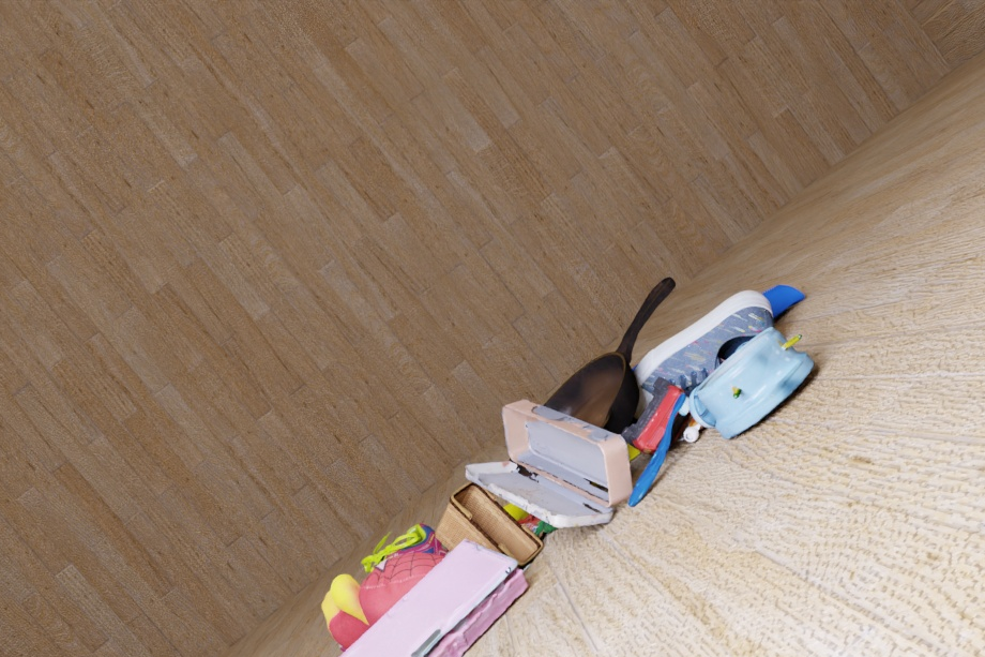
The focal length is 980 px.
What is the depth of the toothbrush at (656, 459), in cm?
101.4
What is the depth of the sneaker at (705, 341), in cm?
124.8
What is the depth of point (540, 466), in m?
1.029
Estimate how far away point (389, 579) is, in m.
1.377
